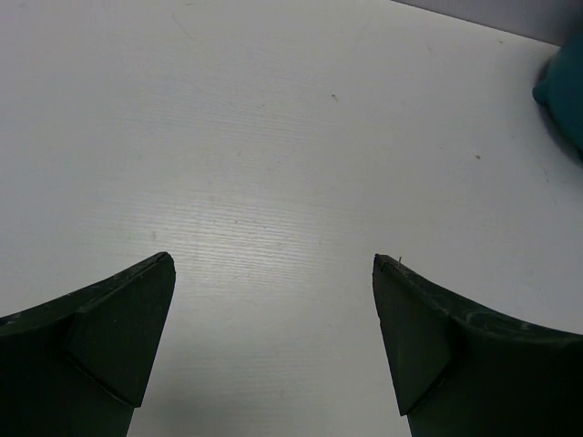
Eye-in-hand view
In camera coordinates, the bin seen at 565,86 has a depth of 46.5 centimetres.
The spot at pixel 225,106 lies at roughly 38.5 centimetres from the camera.
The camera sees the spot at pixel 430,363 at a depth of 8.9 centimetres.
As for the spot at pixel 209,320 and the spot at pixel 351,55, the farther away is the spot at pixel 351,55.
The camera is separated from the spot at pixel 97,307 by 9.0 centimetres.
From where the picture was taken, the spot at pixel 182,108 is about 37.2 centimetres away.
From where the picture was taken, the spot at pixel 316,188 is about 39.0 centimetres away.
